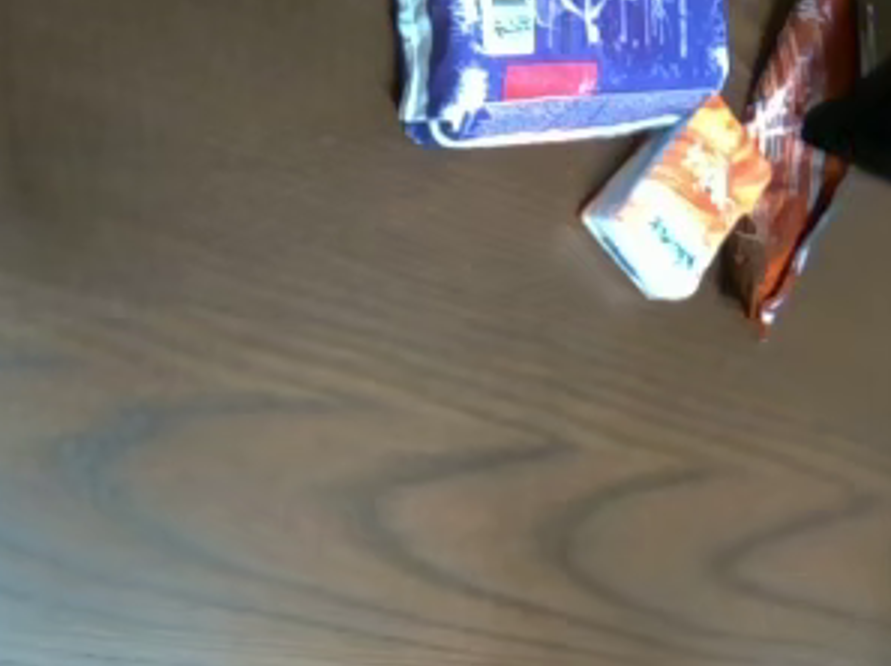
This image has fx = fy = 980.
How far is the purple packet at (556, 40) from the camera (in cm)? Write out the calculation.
Real span ≈ 12.4 cm
Opposite edges: (403, 40), (724, 40)
Span in the image = 724 − 403 = 321 px
Distance = focal length × real span ÷ span in the image = 980 × 12.4 ÷ 321 = 37.9 cm
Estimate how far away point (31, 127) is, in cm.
33.1
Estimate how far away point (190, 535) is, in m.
0.372
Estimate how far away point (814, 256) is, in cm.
48.4
